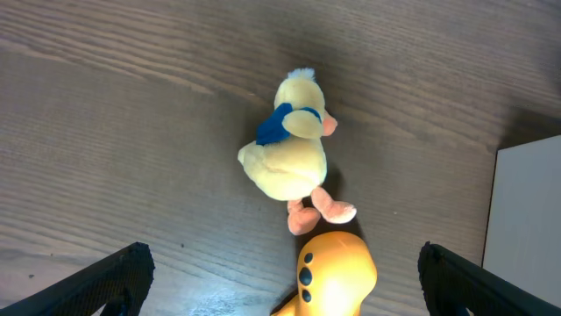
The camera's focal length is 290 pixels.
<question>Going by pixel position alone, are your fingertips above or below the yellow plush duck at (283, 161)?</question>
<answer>Below</answer>
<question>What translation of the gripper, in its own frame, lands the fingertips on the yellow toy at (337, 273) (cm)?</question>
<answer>4.3 centimeters right; 10.4 centimeters down; 8.7 centimeters forward</answer>
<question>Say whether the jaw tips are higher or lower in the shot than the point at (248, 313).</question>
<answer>Higher</answer>
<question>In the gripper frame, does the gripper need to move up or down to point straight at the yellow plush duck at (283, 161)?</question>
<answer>Down</answer>
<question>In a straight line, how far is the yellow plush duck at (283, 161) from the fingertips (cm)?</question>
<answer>13.7 centimeters</answer>
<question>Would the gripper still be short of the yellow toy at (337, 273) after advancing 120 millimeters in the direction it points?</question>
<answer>No</answer>
